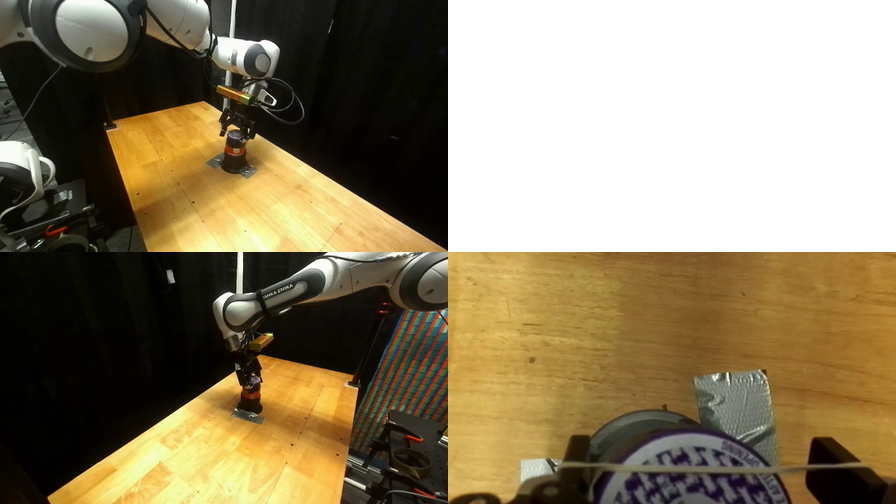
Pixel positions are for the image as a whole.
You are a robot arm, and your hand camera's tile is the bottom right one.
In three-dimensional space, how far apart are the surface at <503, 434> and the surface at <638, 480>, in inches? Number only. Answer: 6.2
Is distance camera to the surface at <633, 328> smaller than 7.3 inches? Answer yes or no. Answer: no
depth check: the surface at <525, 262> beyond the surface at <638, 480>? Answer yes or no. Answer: yes
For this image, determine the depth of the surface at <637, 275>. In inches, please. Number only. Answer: 11.1
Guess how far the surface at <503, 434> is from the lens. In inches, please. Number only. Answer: 9.9
